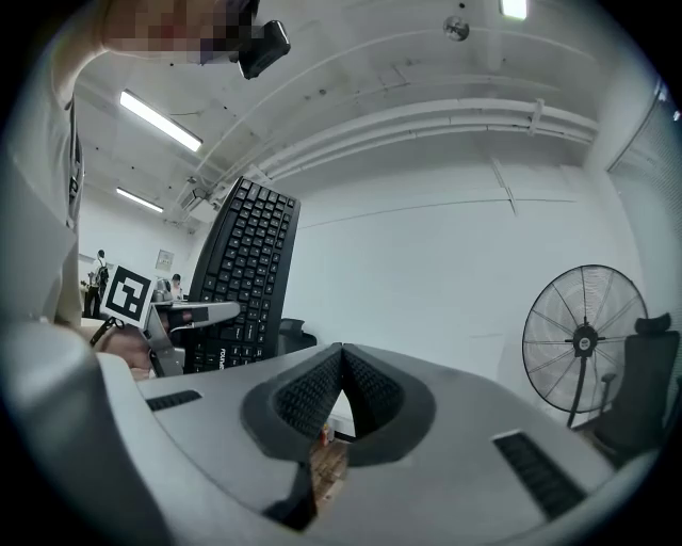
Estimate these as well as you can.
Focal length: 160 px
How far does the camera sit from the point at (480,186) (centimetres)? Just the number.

100.2

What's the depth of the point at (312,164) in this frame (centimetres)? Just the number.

138.6

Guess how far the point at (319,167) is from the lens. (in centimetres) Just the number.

176.2

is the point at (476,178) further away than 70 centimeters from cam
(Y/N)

Y

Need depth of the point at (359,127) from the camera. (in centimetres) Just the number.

100.6

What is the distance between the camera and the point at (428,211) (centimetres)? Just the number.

113.7

